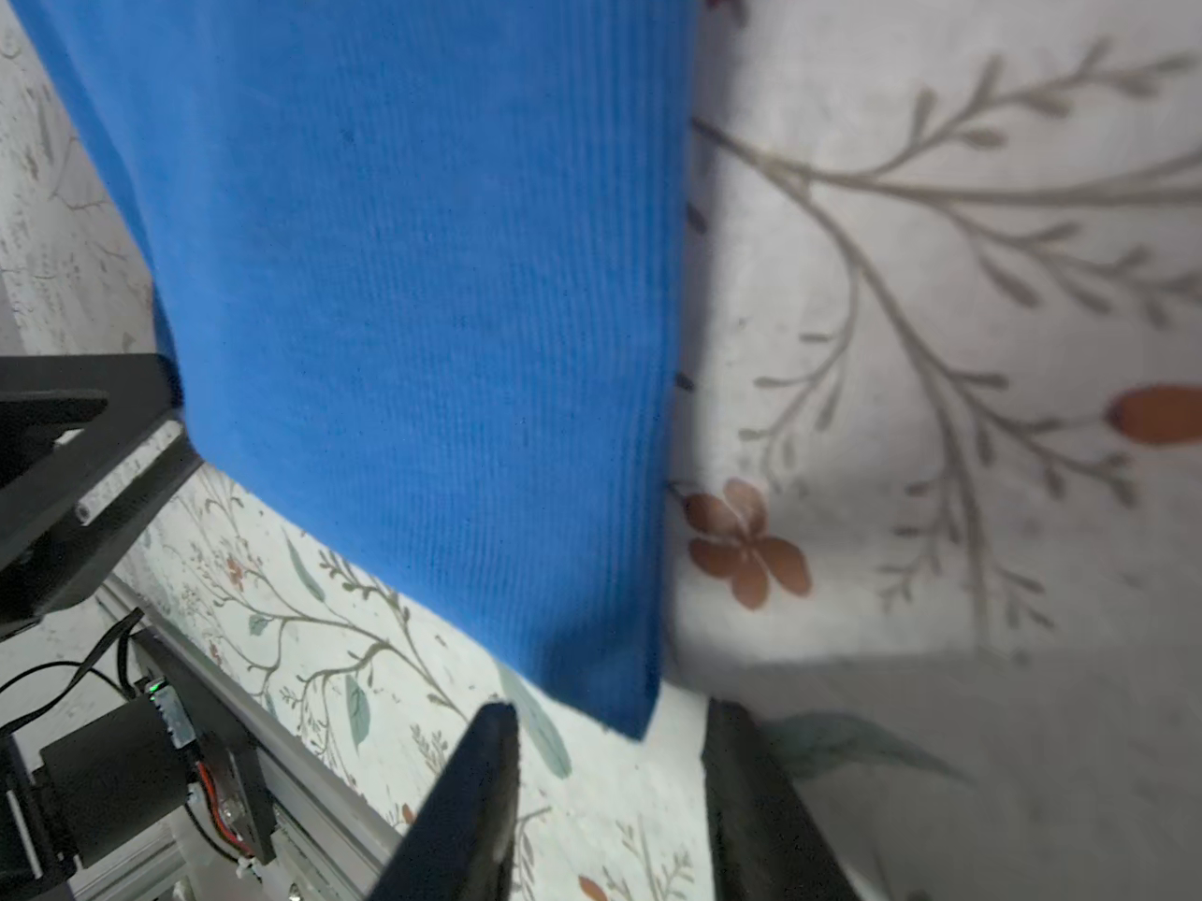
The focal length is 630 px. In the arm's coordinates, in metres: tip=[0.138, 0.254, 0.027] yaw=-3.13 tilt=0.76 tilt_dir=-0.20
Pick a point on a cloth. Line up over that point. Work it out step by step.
Cloth: pixel (367, 45)
Where the gripper would land: (637, 712)
Gap right in the picture ≈ -0.035 m
Gap up in the picture ≈ 0.091 m
Picture right, in the arm's axes = (cos(yaw), sin(yaw)) = (cos(-3.13), sin(-3.13)) = (-1.000, -0.012)
Picture up, in the arm's axes = (-sin(yaw), cos(yaw)) = (0.012, -1.000)
Move = gap right × picture right + gap up × picture up = -0.035 × (-1.000, -0.012) + 0.091 × (0.012, -1.000) = (0.036, -0.091) m
Goal = tip + move = (0.138, 0.254) + (0.036, -0.091) = (0.174, 0.163) m
Distance to move = √(0.036² + (-0.091)²) = 0.098 m
Lined up already (within 0.02 m)? 0.098 ≥ 0.02, so no
